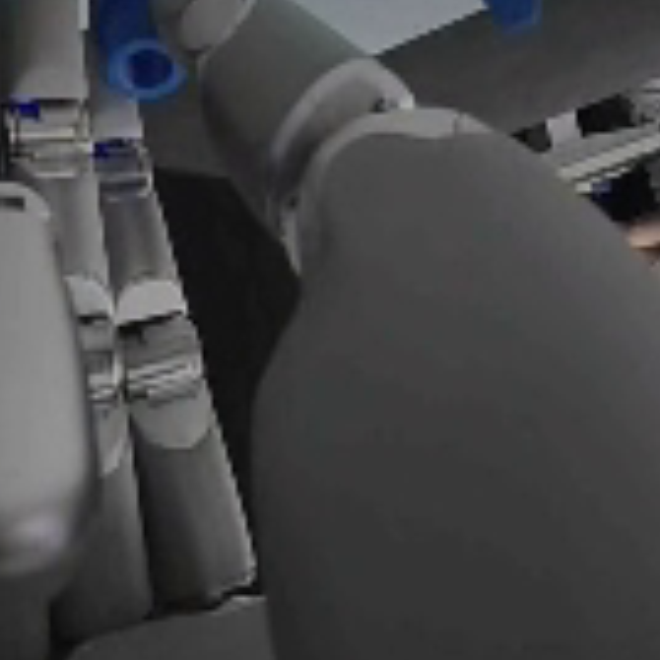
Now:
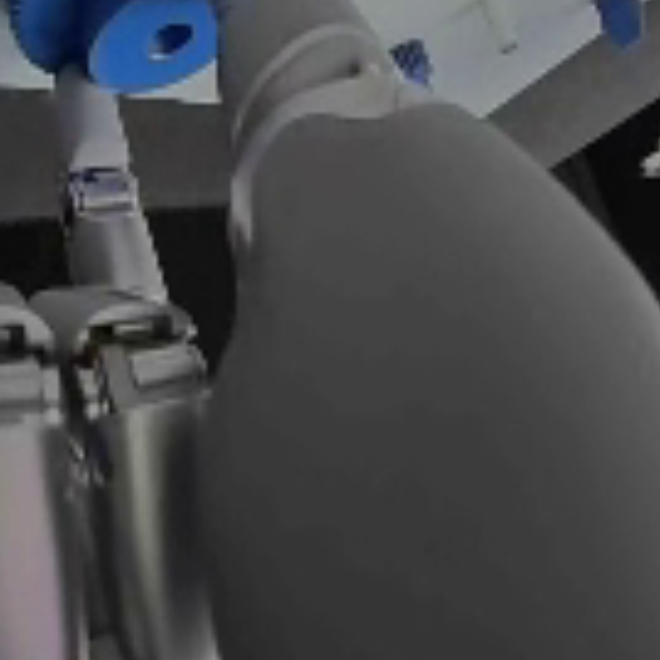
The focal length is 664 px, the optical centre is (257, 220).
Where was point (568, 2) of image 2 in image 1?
out of view
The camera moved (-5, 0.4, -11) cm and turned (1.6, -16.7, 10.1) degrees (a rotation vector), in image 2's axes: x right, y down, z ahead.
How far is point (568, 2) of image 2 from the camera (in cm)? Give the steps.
In image 1: out of view, so can't triangulate
Depth by eye ≈ 27.4 cm
